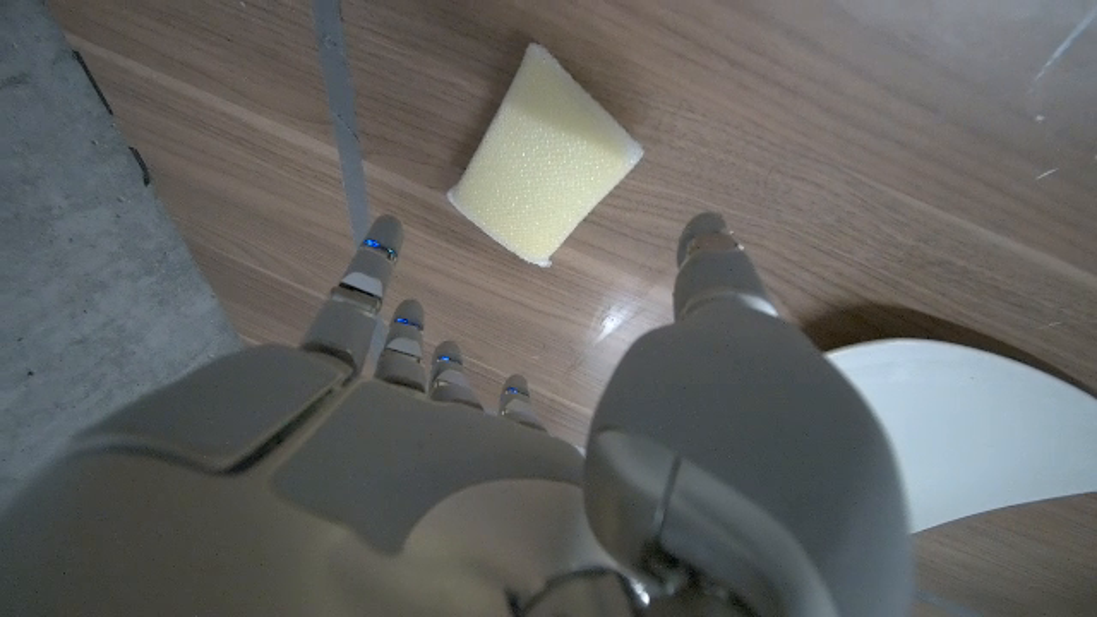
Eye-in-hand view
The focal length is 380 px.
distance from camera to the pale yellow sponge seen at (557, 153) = 200 millimetres.
